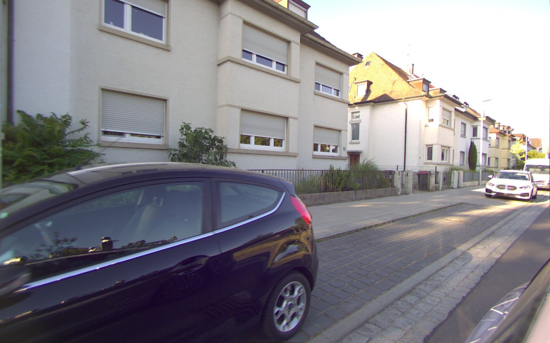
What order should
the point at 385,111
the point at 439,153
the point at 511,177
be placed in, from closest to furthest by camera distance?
1. the point at 511,177
2. the point at 439,153
3. the point at 385,111

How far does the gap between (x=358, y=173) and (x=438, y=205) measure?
3.74 meters

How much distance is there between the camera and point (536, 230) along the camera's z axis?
6.89 meters

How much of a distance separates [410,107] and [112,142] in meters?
22.7

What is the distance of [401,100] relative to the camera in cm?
2410

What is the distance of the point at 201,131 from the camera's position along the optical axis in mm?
8636

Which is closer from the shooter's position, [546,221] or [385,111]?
[546,221]

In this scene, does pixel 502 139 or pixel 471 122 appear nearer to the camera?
pixel 471 122

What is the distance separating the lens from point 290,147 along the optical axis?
11.9 m

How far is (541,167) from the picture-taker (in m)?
23.2

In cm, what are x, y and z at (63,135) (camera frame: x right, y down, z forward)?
(-509, -77, 696)

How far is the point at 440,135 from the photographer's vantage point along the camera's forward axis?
23.0 m

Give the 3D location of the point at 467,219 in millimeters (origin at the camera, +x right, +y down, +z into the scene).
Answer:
(5520, 1402, 8000)

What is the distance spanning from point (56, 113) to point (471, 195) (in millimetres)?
17119

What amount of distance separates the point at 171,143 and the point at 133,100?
5.32ft

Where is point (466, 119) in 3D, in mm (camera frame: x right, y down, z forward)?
(21580, -5236, 31386)

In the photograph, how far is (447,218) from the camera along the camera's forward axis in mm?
8043

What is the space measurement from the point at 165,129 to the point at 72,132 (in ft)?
8.19

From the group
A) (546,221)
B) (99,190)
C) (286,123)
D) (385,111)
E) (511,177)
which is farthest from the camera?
(385,111)

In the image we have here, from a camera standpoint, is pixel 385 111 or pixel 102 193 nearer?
pixel 102 193

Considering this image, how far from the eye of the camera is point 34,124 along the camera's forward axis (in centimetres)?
666

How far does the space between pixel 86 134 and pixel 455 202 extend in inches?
509

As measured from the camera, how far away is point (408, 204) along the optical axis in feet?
33.7
